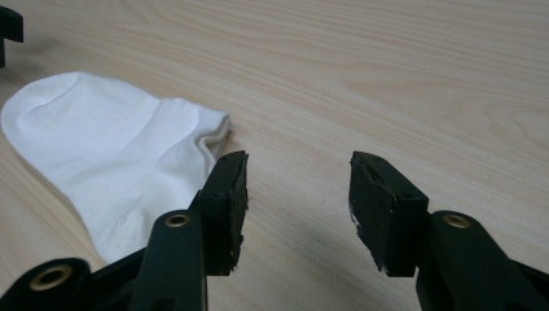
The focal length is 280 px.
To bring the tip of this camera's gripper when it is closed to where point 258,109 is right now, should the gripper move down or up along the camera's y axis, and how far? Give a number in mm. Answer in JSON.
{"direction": "up", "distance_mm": 36}

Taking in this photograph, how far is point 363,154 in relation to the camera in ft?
0.30

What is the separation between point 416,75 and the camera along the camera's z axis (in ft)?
0.58

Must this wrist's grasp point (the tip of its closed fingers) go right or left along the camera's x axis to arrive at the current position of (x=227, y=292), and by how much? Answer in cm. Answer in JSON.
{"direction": "left", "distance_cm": 2.9}

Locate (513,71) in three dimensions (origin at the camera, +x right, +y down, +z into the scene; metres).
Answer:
(0.145, -0.050, 0.169)

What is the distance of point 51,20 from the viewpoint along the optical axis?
0.967ft

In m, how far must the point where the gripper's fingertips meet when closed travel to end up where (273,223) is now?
0.04

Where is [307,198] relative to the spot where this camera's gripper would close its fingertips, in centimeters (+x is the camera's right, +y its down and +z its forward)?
(0.8, 1.5, 2.9)

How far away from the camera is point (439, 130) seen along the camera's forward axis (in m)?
0.15

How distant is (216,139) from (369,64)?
0.11 metres

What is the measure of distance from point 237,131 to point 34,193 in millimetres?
128

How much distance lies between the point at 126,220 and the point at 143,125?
6.6cm

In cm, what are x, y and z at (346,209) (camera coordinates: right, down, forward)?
(3.5, 2.6, 13.5)

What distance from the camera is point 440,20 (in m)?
0.20

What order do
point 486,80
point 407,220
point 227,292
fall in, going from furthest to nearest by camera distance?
point 486,80 → point 227,292 → point 407,220

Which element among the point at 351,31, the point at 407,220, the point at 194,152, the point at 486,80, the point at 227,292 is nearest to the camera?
the point at 407,220

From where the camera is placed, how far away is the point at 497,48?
181 mm

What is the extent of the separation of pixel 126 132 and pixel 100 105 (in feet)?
0.11

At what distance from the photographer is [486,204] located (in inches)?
5.02

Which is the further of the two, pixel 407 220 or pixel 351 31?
pixel 351 31

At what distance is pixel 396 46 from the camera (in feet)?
0.64

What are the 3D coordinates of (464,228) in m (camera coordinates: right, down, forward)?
(0.043, 0.017, 0.063)

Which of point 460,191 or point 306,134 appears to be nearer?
point 460,191

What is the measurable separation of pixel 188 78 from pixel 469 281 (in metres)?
0.20

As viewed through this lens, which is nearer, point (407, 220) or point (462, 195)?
point (407, 220)

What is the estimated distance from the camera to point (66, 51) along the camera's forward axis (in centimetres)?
25.5

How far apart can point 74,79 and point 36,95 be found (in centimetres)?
2.5
